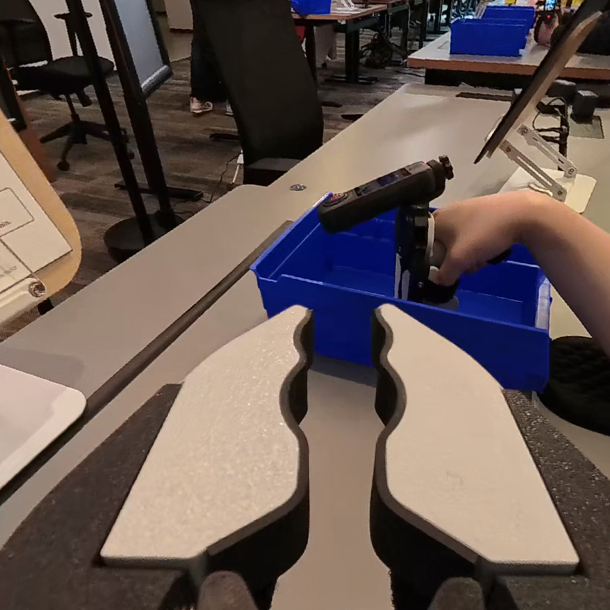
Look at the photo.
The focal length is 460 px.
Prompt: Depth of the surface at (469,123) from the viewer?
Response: 1363 mm

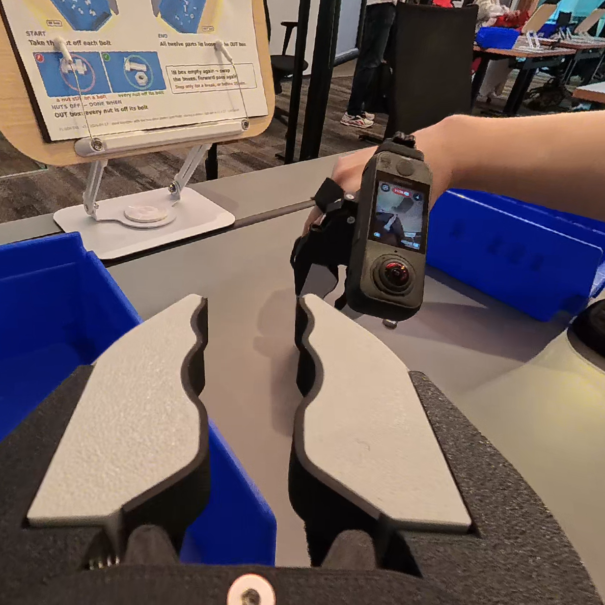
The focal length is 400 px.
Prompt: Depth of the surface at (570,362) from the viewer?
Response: 443 mm

